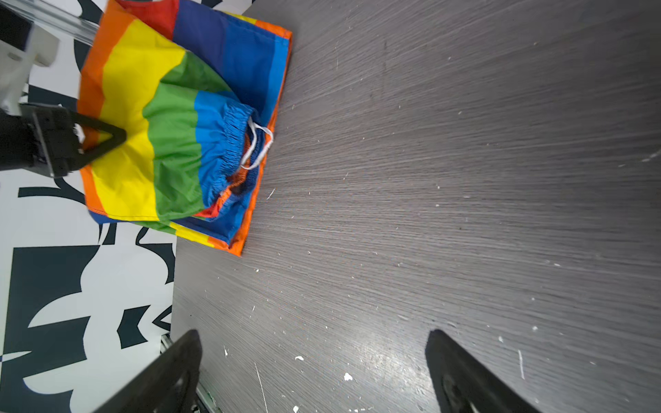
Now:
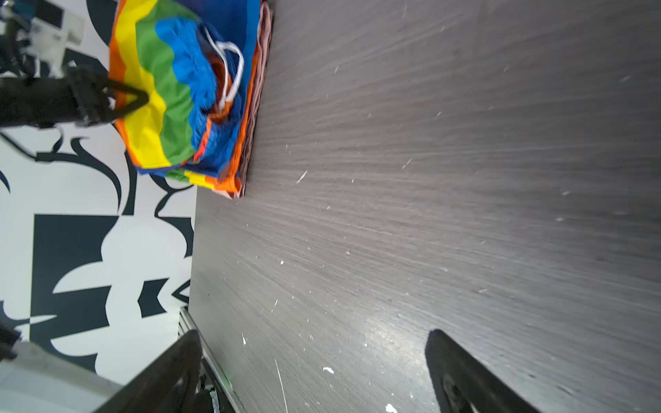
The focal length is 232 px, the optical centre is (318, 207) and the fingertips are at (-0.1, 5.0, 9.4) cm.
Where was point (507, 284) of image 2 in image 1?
[414, 256]
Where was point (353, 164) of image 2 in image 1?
[309, 180]
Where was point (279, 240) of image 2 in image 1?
[254, 250]
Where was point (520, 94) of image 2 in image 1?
[408, 123]
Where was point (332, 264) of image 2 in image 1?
[298, 264]
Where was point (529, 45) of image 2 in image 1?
[412, 91]
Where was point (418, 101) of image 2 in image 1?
[350, 129]
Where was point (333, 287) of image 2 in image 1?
[299, 284]
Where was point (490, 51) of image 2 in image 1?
[390, 95]
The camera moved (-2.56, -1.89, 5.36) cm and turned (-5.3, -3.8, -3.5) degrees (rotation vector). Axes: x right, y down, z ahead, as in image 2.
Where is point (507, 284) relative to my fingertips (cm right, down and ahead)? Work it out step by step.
Match in image 1: (414, 256)
Lens distortion: small
Without the rotation = (414, 256) rotated by (5.3, 3.8, 3.5) degrees = (428, 241)
Parallax in x = 428 - 507 = -79 px
Pixels from centre = 428 - 318 = 110 px
Depth = (focal length * move right - pixels from centre * move ahead) / parallax = (232 * (-2.56) - 110 * 5.36) / (-79) = (-593.92 - 589.6) / (-79) = -1183.52 / (-79) = 15.0 cm
Right of the camera ≈ 12.3 cm
Down from the camera ≈ 4.6 cm
From the fingertips = (right, down, depth) - fingertips = (12.3, 4.6, 15.0) - (-0.1, 5.0, 9.4) = (12.4, -0.4, 5.6) cm
Between the fingers? no
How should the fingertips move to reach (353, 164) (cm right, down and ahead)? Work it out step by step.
Match in image 1: (309, 180)
Lens distortion: small
Without the rotation = (309, 180) rotated by (5.3, 3.8, 3.5) degrees = (327, 158)
Parallax in x = 327 - 353 = -26 px
Pixels from centre = 327 - 318 = 9 px
Depth = (focal length * move right - pixels from centre * move ahead) / parallax = (232 * (-2.56) - 9 * 5.36) / (-26) = (-593.92 - 48.24) / (-26) = -642.16 / (-26) = 24.7 cm
Right of the camera ≈ 3.7 cm
Down from the camera ≈ -4.3 cm
From the fingertips = (right, down, depth) - fingertips = (3.7, -4.3, 24.7) - (-0.1, 5.0, 9.4) = (3.8, -9.3, 15.3) cm
Between the fingers? no
